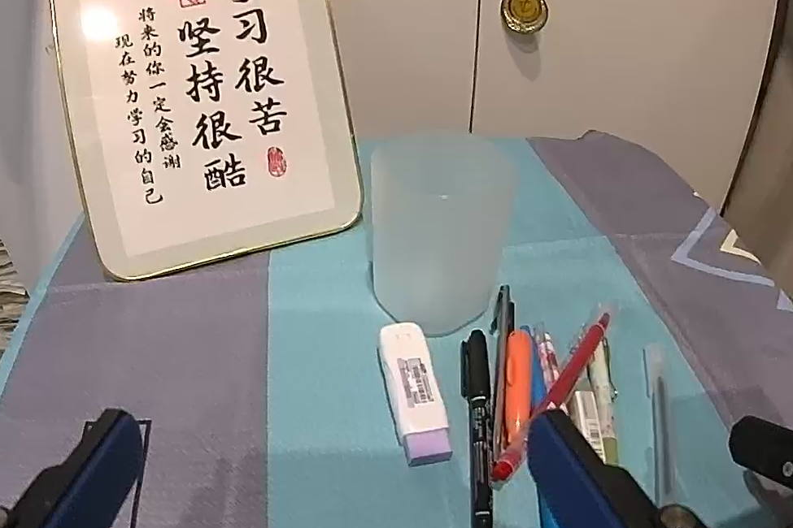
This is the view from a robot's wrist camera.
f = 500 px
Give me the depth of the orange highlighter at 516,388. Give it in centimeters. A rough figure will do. 24 centimeters.
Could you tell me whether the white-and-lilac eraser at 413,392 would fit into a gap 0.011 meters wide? Nope.
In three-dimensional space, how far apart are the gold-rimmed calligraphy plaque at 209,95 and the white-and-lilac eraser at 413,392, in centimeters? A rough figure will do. 23 centimeters.
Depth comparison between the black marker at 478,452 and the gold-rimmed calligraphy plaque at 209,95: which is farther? The gold-rimmed calligraphy plaque.
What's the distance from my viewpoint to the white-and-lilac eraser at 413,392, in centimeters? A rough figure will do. 23 centimeters.
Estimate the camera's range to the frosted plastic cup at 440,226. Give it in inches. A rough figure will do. 9 inches.
